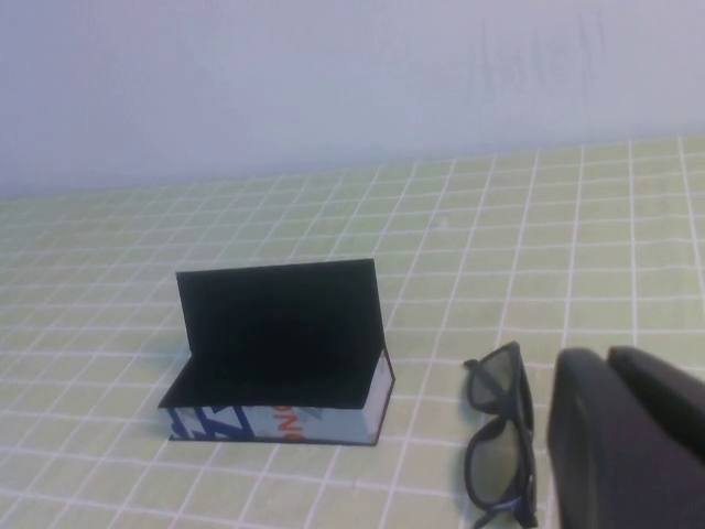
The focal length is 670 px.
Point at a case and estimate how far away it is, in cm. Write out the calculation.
Pixel: (280, 348)
Edge pixels: (189, 347), (387, 353)
Span in the image = sqrt((387 - 189)^2 + (353 - 347)^2) = 198 px
Physical span ≈ 16.2 cm
Distance from the camera = focal length * physical span / span in the image = 670 * 16.2 / 198 = 54.8 cm
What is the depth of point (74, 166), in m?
1.02
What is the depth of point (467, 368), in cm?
51.4
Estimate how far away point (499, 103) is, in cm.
74.7
